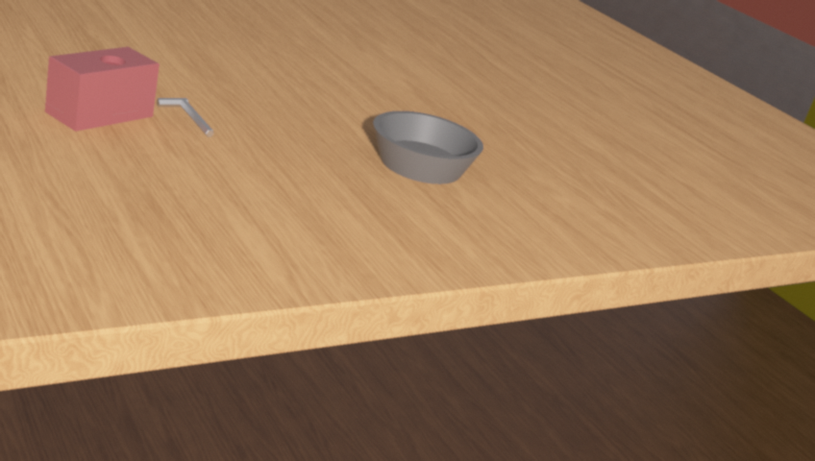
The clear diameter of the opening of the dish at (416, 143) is 7.6 cm.
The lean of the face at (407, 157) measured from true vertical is 23 degrees.
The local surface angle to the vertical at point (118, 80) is 0 degrees.
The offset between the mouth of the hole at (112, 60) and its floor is 0.5 cm.
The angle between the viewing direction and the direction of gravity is 64 degrees.
